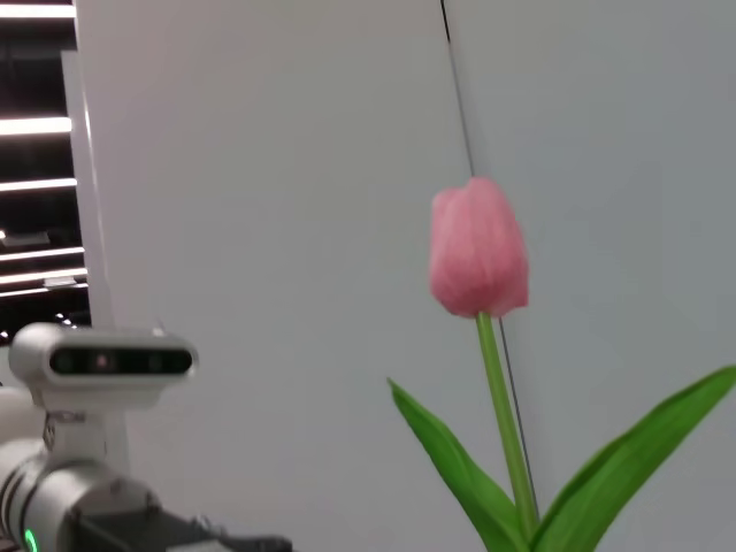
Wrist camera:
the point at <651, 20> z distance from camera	0.60 m.
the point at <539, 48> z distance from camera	0.68 m.
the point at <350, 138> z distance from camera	0.69 m.
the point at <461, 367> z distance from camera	0.70 m.
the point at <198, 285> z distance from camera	0.64 m.
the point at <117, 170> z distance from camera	0.63 m.
